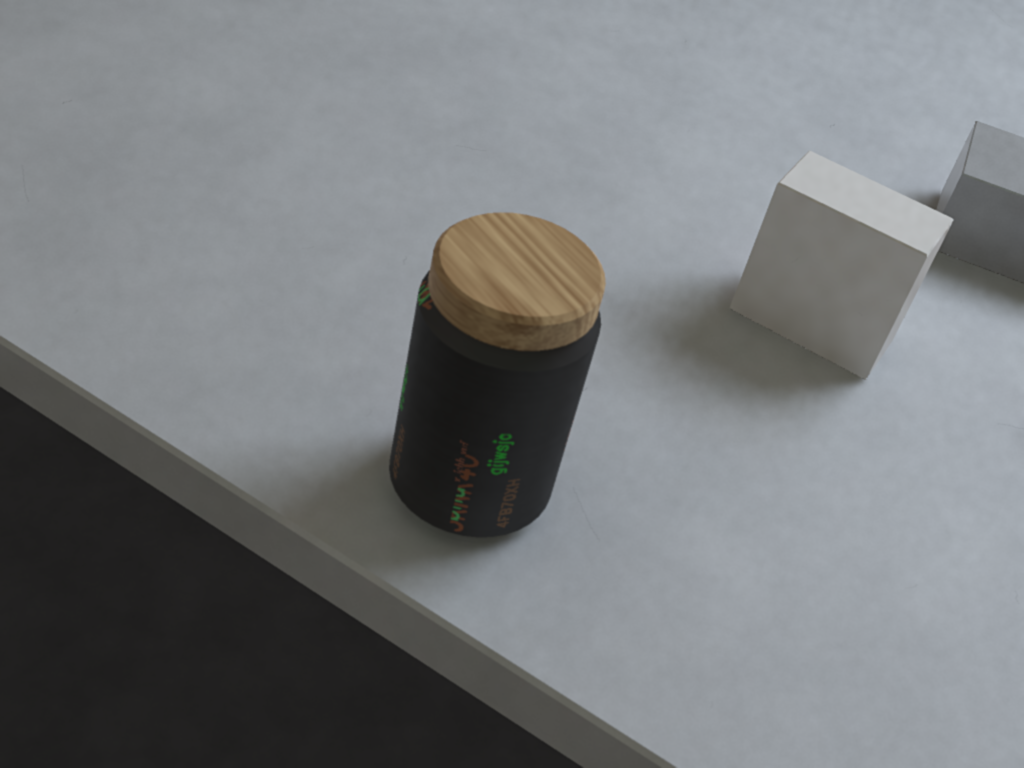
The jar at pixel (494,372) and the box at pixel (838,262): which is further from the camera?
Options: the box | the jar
the box
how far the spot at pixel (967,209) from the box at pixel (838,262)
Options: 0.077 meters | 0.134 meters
0.134 meters
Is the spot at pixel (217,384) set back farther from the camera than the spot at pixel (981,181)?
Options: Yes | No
No
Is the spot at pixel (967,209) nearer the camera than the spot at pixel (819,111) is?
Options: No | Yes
Yes
